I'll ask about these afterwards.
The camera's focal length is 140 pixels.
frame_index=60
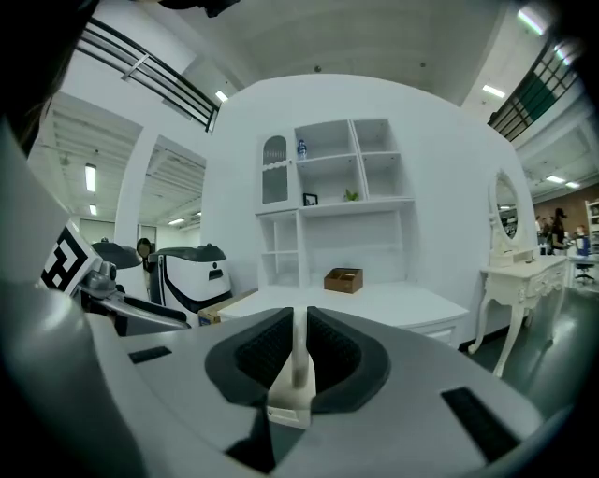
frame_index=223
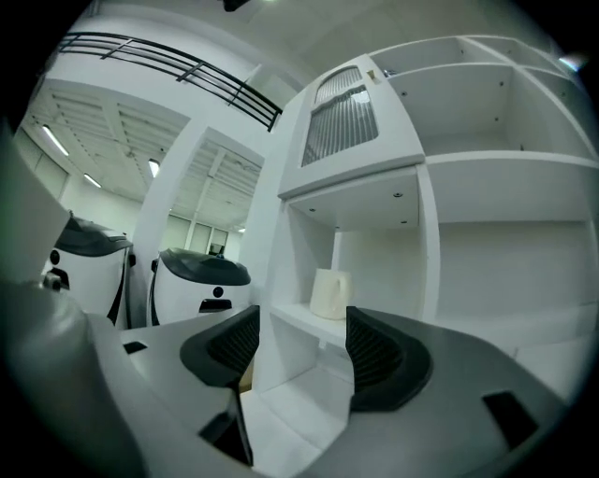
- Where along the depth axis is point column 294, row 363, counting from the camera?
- 31.1 cm
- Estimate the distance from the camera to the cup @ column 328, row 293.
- 24.2 cm
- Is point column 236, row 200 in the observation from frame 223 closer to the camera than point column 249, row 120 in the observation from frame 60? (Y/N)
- N
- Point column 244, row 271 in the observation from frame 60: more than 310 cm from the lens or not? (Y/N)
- N
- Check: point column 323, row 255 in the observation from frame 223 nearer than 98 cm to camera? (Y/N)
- Y
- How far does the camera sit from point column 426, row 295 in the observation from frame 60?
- 52.4 cm
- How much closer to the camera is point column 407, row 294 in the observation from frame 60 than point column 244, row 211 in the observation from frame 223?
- 291.6 cm
